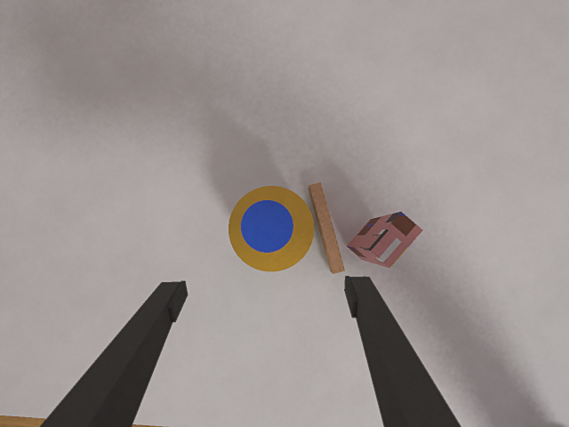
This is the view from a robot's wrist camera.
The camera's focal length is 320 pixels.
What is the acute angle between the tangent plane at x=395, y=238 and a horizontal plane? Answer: About 0 degrees.
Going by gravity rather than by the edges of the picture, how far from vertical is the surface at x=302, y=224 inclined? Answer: About 35 degrees.
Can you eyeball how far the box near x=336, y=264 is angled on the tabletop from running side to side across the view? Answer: About 75 degrees.
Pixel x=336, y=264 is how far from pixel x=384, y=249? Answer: About 6.9 cm.
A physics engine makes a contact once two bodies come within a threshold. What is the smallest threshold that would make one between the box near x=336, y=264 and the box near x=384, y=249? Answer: About 1.0 cm.
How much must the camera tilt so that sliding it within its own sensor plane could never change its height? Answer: About 5 degrees.
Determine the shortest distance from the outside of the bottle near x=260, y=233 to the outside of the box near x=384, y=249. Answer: About 3.7 cm.
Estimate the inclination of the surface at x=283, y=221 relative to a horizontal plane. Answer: About 0 degrees.
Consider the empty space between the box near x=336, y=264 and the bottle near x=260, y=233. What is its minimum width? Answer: About 0.9 cm.
